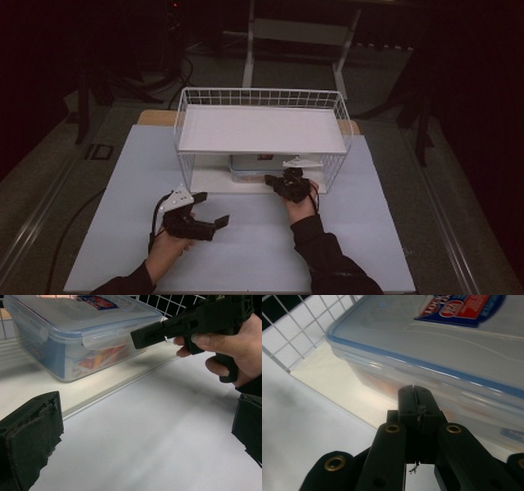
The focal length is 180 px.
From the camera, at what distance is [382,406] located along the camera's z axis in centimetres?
17.7

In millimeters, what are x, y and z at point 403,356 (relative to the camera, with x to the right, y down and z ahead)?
(7, -24, 113)

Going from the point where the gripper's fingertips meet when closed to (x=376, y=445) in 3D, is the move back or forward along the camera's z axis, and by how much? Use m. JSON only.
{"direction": "back", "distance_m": 0.047}

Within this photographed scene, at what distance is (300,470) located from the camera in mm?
172

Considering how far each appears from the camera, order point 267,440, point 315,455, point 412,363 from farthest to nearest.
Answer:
point 267,440, point 315,455, point 412,363

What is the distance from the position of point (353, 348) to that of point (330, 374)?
0.11m

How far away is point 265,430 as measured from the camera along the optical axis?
214mm

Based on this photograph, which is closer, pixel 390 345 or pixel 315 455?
pixel 390 345

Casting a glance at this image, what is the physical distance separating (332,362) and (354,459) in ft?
0.66

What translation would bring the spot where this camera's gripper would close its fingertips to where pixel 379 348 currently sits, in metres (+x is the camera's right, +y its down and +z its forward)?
(-0.019, -0.039, 0.010)

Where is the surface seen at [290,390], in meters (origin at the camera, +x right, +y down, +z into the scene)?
(-0.143, -0.004, 0.248)

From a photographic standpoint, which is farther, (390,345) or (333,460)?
(390,345)

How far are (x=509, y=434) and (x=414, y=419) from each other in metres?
0.05

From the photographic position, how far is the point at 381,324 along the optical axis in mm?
140

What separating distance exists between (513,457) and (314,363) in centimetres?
25.1

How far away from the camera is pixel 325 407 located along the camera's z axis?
0.21m

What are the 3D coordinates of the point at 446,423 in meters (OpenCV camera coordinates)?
(0.023, 0.013, 0.077)

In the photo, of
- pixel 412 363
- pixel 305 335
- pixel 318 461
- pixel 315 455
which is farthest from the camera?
pixel 305 335

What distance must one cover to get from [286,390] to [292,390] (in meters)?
0.01

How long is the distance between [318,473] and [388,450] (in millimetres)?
24

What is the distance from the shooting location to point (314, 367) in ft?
0.81

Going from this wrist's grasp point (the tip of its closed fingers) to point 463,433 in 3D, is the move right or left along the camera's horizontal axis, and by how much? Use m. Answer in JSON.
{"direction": "right", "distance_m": 0.019}

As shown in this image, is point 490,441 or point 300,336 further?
point 300,336

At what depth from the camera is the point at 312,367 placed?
247 millimetres

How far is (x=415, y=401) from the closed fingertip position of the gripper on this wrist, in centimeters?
2.2

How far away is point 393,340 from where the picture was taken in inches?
4.88

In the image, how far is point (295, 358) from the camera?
29.1cm
